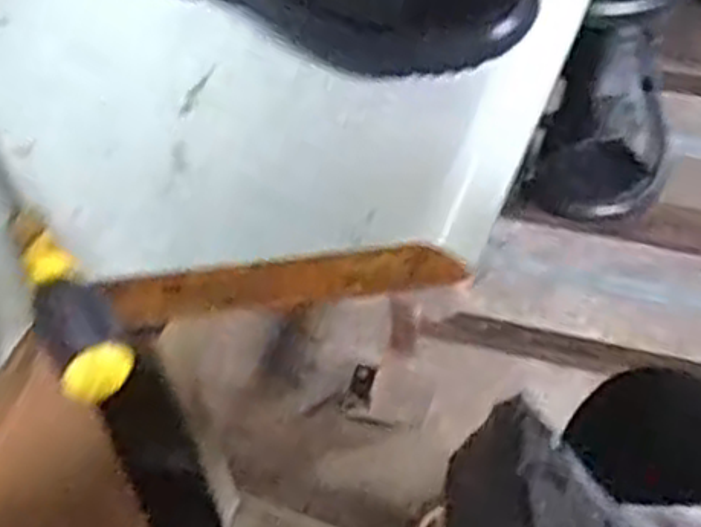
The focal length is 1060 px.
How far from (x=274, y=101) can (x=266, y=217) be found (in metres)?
0.065

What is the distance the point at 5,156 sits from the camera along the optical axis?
530 millimetres

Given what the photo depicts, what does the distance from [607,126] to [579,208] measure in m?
0.078

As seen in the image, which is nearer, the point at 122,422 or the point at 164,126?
the point at 164,126

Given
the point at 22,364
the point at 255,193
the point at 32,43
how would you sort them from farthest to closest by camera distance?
the point at 32,43 → the point at 255,193 → the point at 22,364

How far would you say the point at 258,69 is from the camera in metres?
0.551

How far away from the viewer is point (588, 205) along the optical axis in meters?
0.903

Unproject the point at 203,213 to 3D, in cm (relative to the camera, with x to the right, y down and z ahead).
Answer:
(-7.0, -2.4, 50.9)

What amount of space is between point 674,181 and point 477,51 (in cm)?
48.2

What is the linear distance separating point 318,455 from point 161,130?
87.8cm

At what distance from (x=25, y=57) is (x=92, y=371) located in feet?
0.773

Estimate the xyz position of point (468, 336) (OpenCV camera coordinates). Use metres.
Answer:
(0.132, 0.082, 1.182)

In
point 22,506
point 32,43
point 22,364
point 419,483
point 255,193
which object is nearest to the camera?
point 22,364

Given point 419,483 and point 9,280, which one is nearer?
point 9,280

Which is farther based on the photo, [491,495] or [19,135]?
[19,135]

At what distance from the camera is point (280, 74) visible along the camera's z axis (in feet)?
1.801

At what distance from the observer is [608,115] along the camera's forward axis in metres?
0.918

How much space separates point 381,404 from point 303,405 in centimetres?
15.1

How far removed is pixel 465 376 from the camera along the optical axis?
124.1 centimetres

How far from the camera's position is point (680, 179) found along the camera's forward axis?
0.927 meters

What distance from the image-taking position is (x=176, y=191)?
513 mm

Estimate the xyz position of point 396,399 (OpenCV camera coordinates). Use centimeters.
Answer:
(5.5, 16.0, 125.4)

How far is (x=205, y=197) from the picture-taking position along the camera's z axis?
51.3 centimetres
